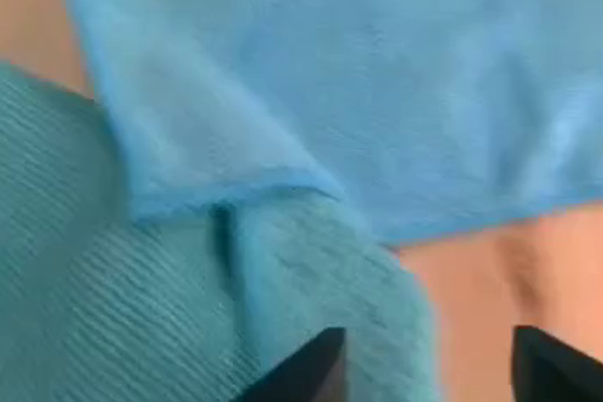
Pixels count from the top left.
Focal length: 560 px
<question>Could you estimate how far the cloth @ (21,328) is from the fingertips of the gripper? Report lengths in centimeters.</question>
<answer>10.8cm</answer>
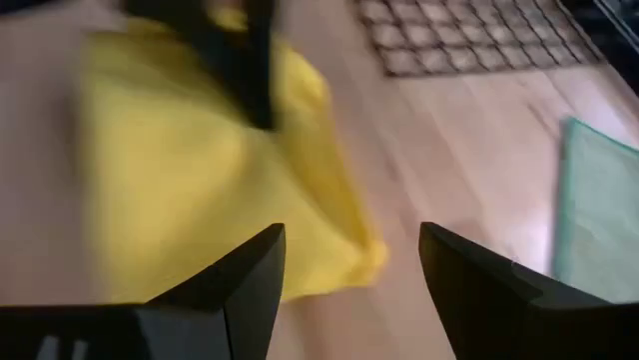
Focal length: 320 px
<question>Could you estimate how far the yellow microfiber towel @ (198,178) is from the fingertips of the gripper? Report lengths in centimeters.</question>
<answer>8.6cm</answer>
